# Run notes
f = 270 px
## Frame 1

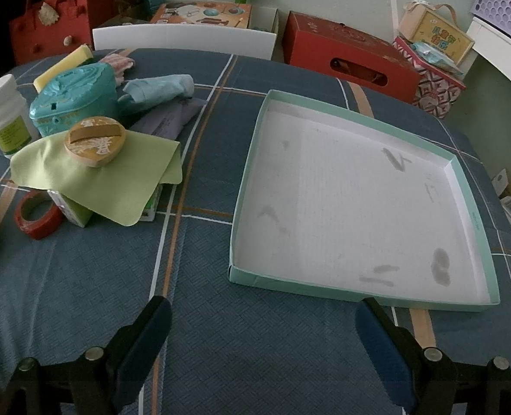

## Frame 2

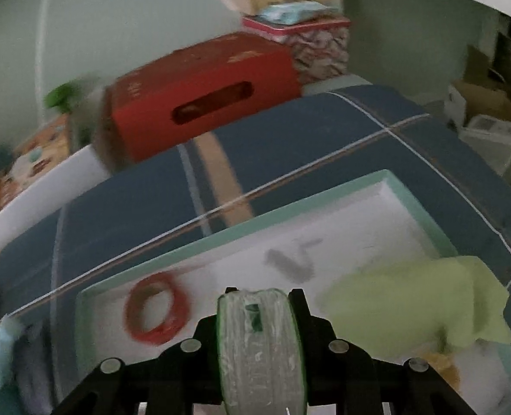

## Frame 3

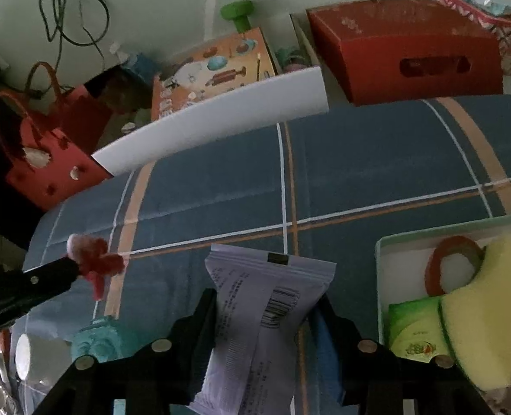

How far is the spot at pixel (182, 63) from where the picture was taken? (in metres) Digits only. 0.455
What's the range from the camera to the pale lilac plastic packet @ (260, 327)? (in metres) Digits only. 0.102
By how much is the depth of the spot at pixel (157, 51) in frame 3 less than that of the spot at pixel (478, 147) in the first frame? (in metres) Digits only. 0.368
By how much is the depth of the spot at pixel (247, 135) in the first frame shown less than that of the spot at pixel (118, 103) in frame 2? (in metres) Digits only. 0.104
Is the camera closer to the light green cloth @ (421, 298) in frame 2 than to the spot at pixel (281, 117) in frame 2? Yes
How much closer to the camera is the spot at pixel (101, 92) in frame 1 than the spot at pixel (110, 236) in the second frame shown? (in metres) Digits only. 0.069
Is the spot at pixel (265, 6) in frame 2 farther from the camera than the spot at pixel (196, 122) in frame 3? Yes
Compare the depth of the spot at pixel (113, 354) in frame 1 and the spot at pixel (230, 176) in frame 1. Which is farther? spot at pixel (230, 176) in frame 1
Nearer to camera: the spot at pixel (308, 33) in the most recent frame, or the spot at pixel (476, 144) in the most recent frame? spot at pixel (476, 144) in the most recent frame
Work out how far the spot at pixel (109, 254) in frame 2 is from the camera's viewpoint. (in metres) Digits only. 0.247
